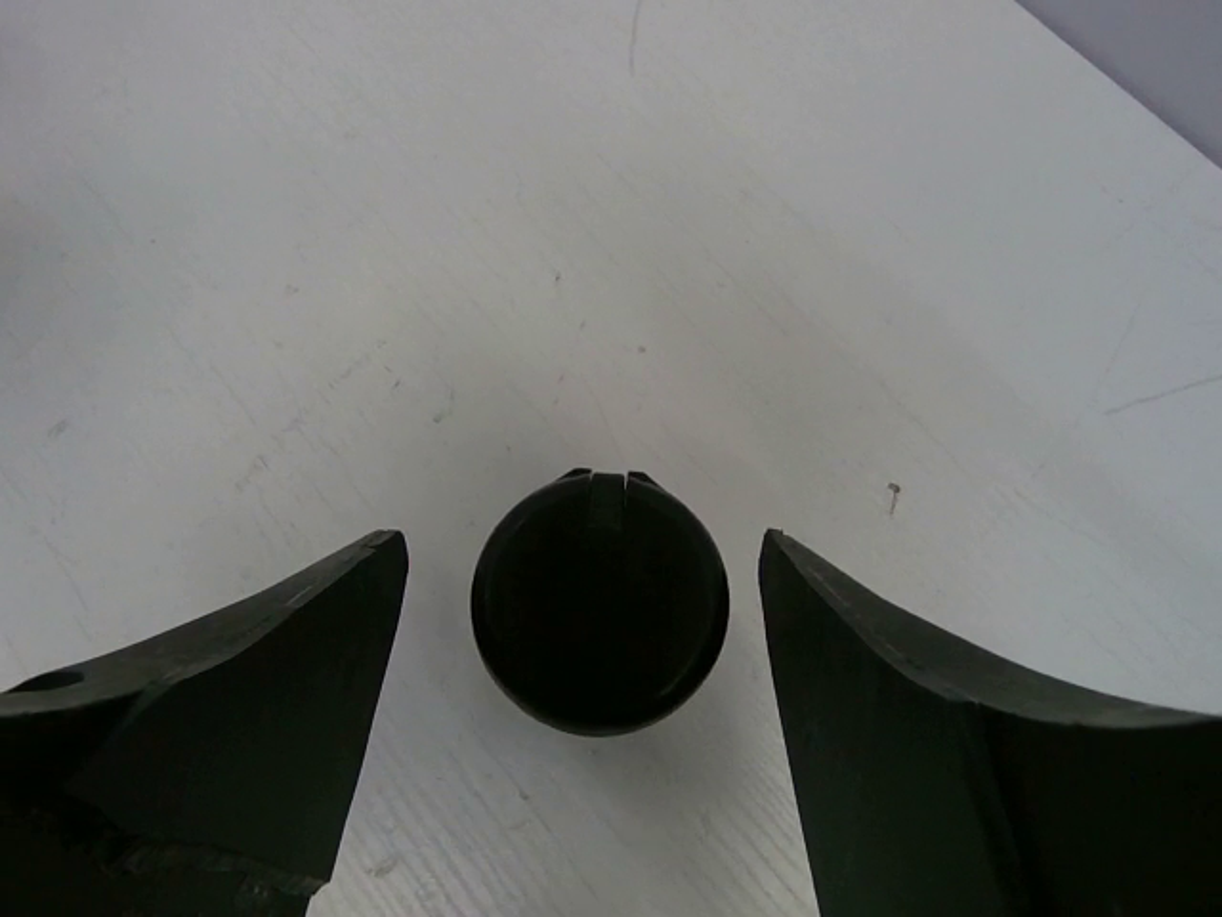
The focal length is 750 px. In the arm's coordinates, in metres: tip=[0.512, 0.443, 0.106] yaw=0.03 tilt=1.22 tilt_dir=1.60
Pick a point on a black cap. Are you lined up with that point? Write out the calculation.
Black cap: pixel (598, 606)
Going straight down, the gripper lands at: (579, 553)
Gap right in the image ≈ 0.005 m
Gap up in the image ≈ -0.015 m
Image right, in the arm's axes = (cos(yaw), sin(yaw)) = (cos(0.03), sin(0.03)) = (1.000, 0.030)
Image up, in the arm's axes = (-sin(yaw), cos(yaw)) = (-0.030, 1.000)
Move = gap right × image right + gap up × image up = 0.005 × (1.000, 0.030) + (-0.015) × (-0.030, 1.000) = (0.005, -0.015) m
New position = tip + move = (0.512, 0.443) + (0.005, -0.015) = (0.517, 0.428) m
Length of the move = √(0.005² + (-0.015)²) = 0.016 m
Lined up (within 0.02 m)? 0.016 < 0.02, so yes
